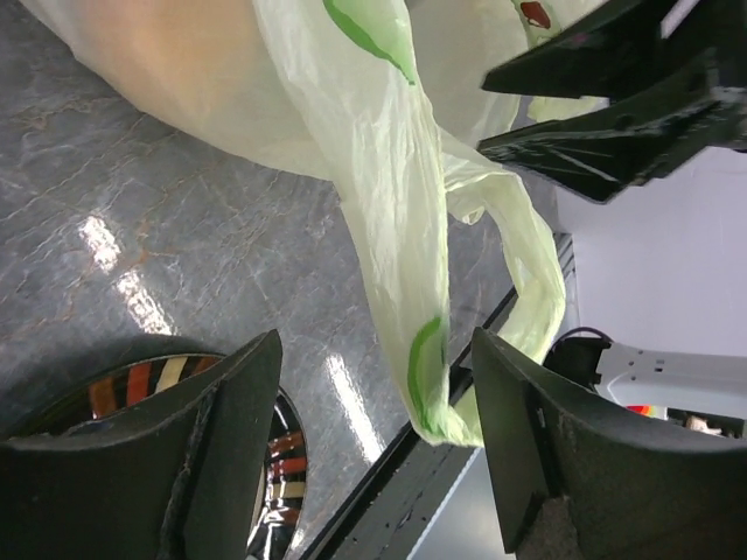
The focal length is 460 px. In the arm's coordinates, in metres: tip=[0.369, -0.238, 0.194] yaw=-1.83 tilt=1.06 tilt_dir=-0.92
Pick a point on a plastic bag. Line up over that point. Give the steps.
Plastic bag: pixel (299, 86)
Spot straight below the gripper: (375, 338)
Gap right in the picture ~ -0.030 m
Gap up in the picture ~ 0.073 m
Picture right, in the arm's axes = (cos(yaw), sin(yaw)) = (cos(-1.83), sin(-1.83)) = (-0.256, -0.967)
Picture up, in the arm's axes = (-sin(yaw), cos(yaw)) = (0.967, -0.256)
Move = gap right * picture right + gap up * picture up = -0.030 * (-0.256, -0.967) + 0.073 * (0.967, -0.256) = (0.078, 0.010) m
Goal = tip + move = (0.369, -0.238) + (0.078, 0.010) = (0.447, -0.228) m
Length of the move = sqrt(0.078**2 + 0.010**2) = 0.079 m
Lined up before moving (within 0.02 m)? 0.079 >= 0.02, so no
